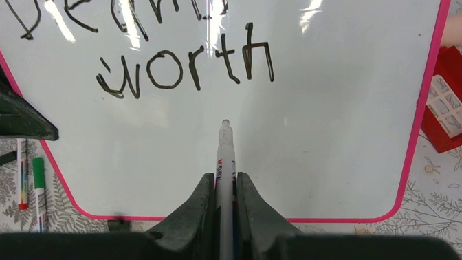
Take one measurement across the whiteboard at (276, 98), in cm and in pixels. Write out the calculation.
Physical size ≈ 34.2 cm
Endpoints: (25, 98), (424, 98)
Apparent size = 424 − 25 = 399 px
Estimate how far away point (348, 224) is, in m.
0.322
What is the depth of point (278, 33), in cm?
21.7
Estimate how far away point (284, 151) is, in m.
0.267
